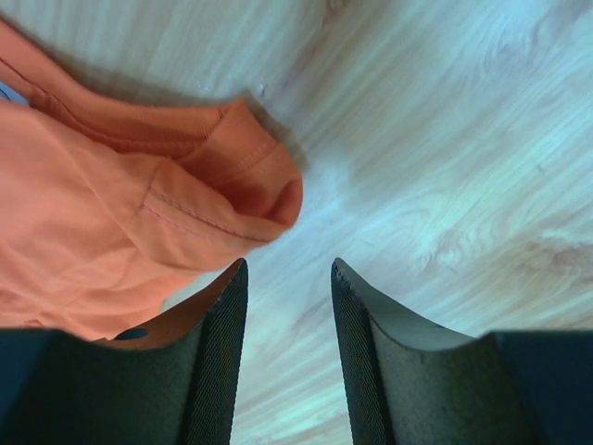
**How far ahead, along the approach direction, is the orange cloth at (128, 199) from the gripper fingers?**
around 16 millimeters

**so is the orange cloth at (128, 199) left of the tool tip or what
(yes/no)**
yes

